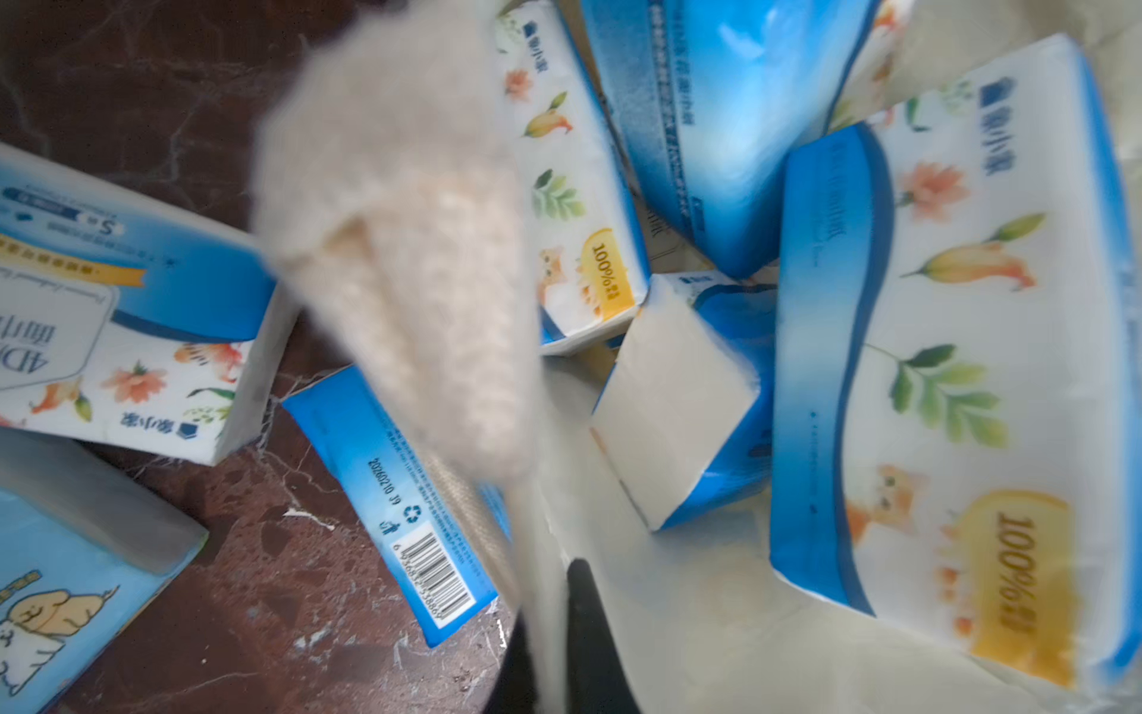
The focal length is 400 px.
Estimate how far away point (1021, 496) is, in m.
0.093
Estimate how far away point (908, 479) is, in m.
0.110
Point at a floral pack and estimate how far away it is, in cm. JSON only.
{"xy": [148, 316], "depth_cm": 15.3}
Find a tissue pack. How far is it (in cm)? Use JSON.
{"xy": [957, 412], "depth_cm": 10.4}
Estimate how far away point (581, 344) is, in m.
0.200
